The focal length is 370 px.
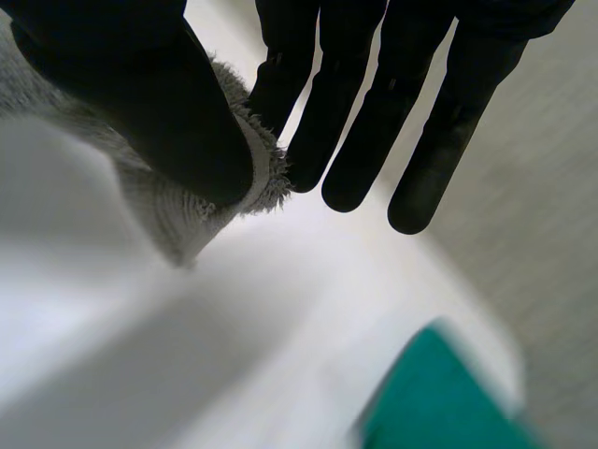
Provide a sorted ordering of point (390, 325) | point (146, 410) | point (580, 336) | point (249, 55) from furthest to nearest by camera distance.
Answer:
point (249, 55)
point (580, 336)
point (390, 325)
point (146, 410)

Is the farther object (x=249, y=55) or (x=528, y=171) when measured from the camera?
(x=249, y=55)

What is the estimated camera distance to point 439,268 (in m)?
0.637

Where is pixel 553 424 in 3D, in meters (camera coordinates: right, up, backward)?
(0.430, -0.338, -0.609)

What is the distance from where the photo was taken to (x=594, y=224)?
0.511 metres

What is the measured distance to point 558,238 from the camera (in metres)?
0.538

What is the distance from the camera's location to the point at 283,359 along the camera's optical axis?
1.047 ft

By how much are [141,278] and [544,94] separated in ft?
1.820

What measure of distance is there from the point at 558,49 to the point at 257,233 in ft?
1.523

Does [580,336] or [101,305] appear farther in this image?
[580,336]

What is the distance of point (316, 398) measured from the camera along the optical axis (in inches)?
12.40

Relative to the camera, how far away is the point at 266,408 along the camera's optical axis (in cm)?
28.1

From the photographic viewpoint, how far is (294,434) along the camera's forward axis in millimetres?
283

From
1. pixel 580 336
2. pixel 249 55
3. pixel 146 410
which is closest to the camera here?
pixel 146 410

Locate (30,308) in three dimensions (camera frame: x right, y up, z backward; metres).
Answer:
(-0.162, -0.053, -0.222)

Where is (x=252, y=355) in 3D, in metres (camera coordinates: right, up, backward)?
(-0.035, -0.110, -0.302)

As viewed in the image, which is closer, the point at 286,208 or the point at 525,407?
the point at 286,208

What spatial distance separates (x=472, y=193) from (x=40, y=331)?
0.574 m

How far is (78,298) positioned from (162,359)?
0.227 feet

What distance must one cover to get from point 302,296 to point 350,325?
6.9 centimetres

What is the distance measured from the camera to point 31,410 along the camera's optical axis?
0.639ft

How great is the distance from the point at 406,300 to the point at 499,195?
0.718 ft

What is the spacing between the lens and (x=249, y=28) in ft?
2.289
